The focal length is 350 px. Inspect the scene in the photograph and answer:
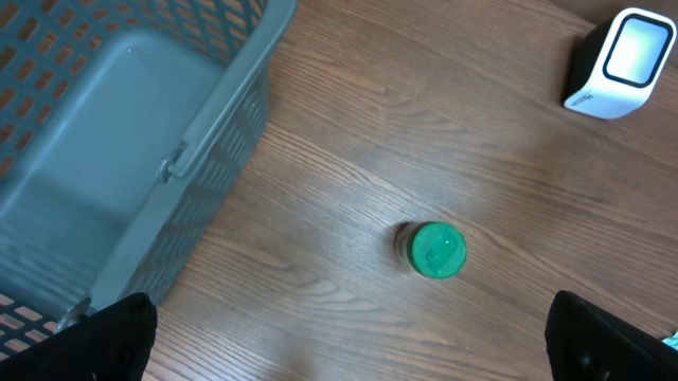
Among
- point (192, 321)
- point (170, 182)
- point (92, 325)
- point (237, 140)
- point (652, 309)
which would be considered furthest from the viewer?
point (652, 309)

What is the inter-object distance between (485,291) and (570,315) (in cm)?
43.5

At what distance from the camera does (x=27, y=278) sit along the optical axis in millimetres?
426

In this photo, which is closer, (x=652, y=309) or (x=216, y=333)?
(x=216, y=333)

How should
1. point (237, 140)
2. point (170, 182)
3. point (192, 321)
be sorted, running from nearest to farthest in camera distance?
point (170, 182)
point (237, 140)
point (192, 321)

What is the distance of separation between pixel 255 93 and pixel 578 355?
0.30 metres

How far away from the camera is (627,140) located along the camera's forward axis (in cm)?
52.2

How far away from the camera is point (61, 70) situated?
422 mm

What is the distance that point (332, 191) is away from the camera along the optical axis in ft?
1.56

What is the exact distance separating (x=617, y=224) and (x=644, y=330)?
0.509 feet

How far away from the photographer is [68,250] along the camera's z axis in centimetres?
43.6

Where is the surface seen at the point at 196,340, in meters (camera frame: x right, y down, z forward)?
(-0.186, 0.192, 0.442)

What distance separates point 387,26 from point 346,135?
0.18 metres

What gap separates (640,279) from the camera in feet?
1.64

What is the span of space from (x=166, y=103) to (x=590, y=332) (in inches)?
20.16

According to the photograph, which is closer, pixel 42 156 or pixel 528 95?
pixel 42 156

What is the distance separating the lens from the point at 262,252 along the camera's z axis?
0.46 metres

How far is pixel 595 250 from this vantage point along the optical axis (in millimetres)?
500

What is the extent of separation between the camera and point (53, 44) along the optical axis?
15.53 inches

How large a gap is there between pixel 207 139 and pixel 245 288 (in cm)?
29.7

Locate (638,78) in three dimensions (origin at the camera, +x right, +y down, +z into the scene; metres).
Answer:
(0.401, -0.152, 0.459)

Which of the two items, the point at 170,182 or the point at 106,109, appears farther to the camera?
the point at 106,109

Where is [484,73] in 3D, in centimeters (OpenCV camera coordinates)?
(21.6, -17.7, 51.4)
